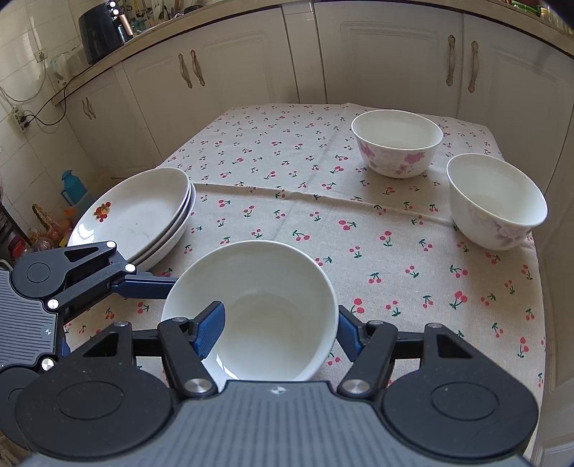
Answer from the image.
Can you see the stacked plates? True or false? True
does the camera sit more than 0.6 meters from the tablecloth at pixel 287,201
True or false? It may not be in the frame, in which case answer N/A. False
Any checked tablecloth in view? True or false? False
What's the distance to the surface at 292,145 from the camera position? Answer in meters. 0.378 meters
